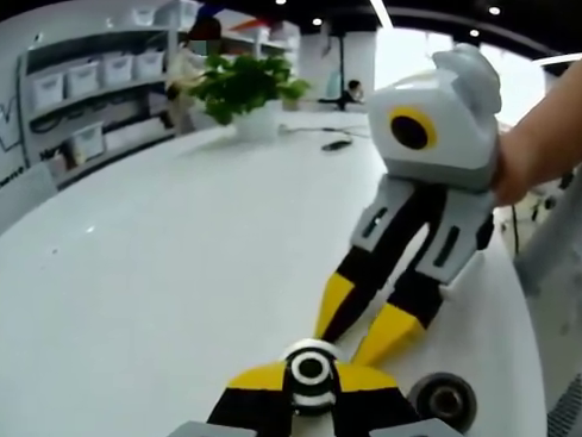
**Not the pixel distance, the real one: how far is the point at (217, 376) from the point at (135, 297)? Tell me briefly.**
About 11.9 cm apart.

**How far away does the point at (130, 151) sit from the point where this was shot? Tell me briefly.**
Its depth is about 198.4 cm.

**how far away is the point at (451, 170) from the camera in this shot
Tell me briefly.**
I'd estimate 12.1 cm.

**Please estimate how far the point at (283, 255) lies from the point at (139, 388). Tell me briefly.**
Somewhere around 17.0 cm.

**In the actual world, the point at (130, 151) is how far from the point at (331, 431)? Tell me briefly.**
That's roughly 255.4 cm.

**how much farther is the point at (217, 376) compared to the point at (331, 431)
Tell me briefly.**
Depth difference is 3.3 cm.

